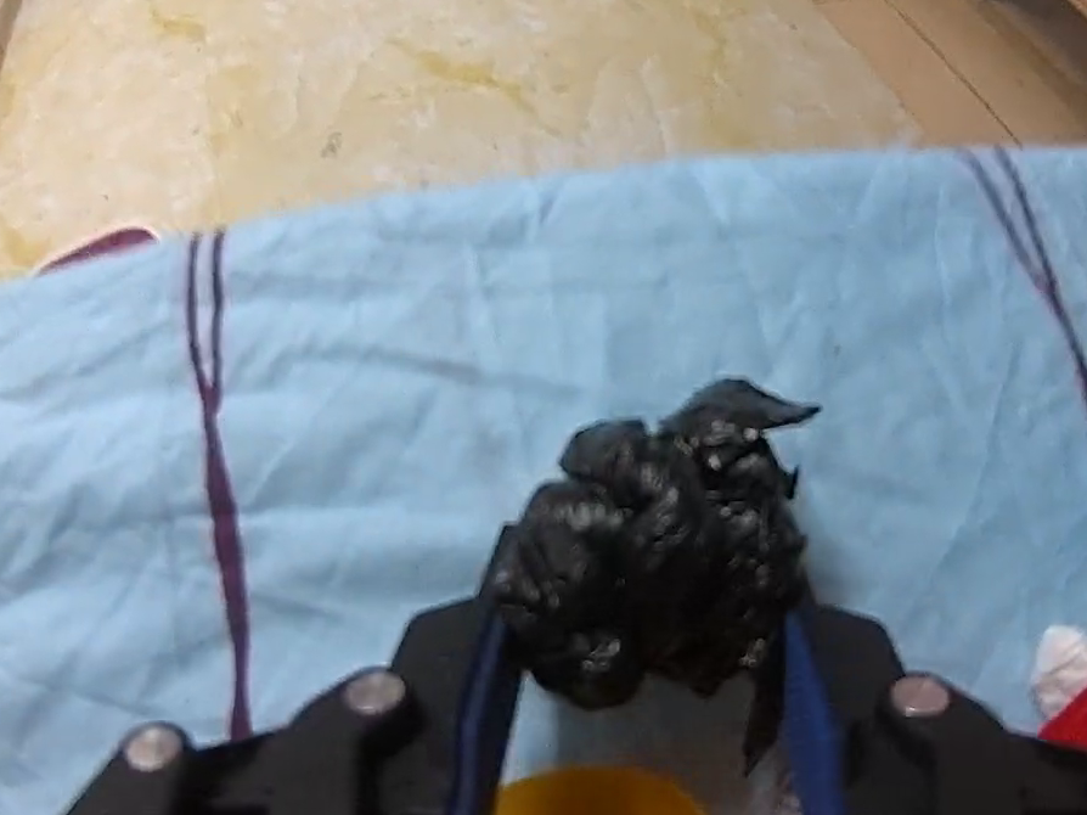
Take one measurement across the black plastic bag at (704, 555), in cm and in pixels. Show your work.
Actual size ≈ 3.9 cm
Endpoints: (528, 503), (802, 585)
Size in the image = sqrt((802 - 528)^2 + (585 - 503)^2) = 286 px
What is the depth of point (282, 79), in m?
1.195
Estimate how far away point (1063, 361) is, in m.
0.166
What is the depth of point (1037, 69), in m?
1.385
